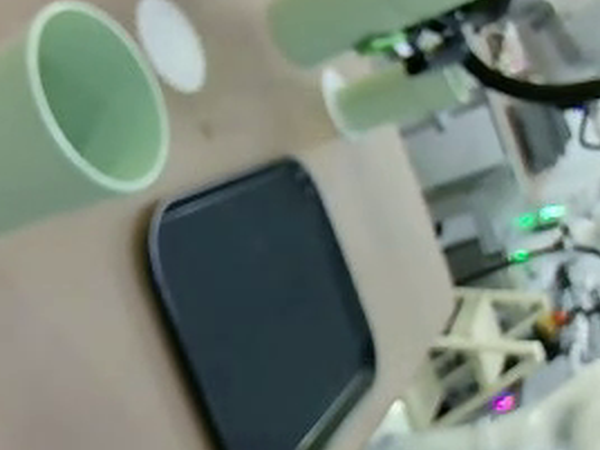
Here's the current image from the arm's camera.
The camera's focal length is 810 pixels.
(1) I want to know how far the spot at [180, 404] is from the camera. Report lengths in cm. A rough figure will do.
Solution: 58 centimeters
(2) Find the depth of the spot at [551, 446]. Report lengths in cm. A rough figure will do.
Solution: 107 centimeters
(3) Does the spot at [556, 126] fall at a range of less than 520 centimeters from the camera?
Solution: Yes
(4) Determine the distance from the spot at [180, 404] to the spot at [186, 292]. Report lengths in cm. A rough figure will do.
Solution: 9 centimeters
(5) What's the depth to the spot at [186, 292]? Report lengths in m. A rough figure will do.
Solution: 0.63 meters
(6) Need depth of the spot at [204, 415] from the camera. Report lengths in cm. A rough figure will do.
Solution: 60 centimeters
